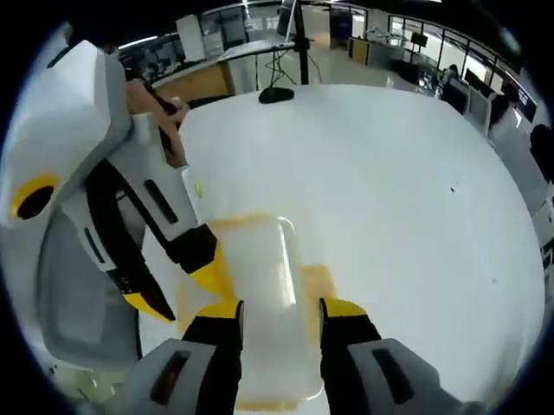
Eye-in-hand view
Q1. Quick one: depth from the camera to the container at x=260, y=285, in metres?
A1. 0.205 m

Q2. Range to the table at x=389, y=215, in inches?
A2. 9.2 in

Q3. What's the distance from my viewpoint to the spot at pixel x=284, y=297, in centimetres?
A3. 19.5 cm

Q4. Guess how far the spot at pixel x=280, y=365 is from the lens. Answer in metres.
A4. 0.152 m

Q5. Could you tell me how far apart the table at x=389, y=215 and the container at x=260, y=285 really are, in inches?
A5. 8.0 in

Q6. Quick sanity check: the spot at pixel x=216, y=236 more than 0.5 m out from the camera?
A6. No

